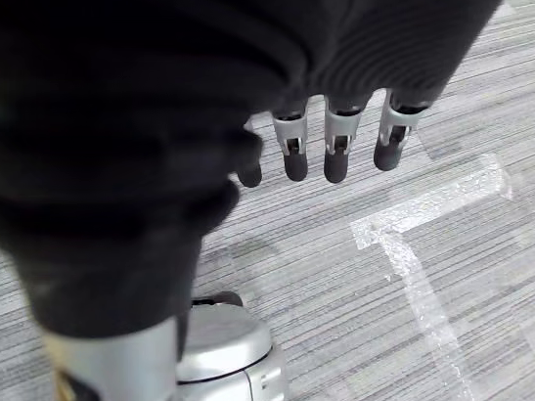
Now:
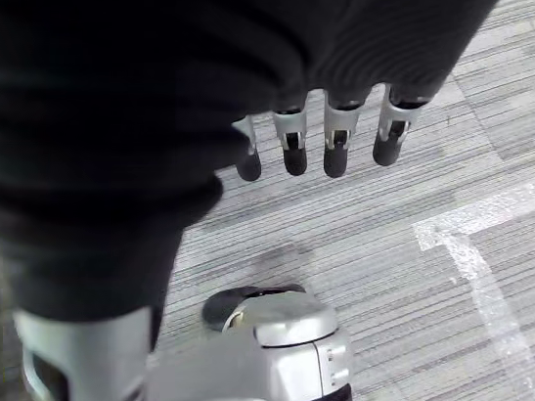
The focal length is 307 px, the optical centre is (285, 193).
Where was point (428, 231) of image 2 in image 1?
[365, 229]
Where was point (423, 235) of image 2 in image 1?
[359, 234]
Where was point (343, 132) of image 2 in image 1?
on the gripper
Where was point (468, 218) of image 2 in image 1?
[402, 216]
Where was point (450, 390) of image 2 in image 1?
[385, 387]
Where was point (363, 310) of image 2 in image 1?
[301, 313]
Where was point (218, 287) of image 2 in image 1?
hidden
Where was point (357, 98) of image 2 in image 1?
on the gripper
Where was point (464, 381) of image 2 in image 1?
[398, 377]
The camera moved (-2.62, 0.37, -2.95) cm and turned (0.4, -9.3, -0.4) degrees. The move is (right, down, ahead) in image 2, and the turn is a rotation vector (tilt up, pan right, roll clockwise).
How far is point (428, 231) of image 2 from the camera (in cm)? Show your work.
In image 1: (365, 229)
Lens distortion: small
Corrected for the turn = (365, 229) rotated by (-0.4, 9.3, 0.4) degrees = (421, 234)
Parallax in x = 421 - 428 = -7 px, too small to triangulate
Depth by eye ≈ 58.7 cm
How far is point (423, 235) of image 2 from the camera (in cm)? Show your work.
In image 1: (359, 234)
Lens distortion: small
Corrected for the turn = (359, 234) rotated by (-0.4, 9.3, 0.4) degrees = (414, 239)
Parallax in x = 414 - 423 = -9 px, too small to triangulate
Depth by eye ≈ 58.6 cm
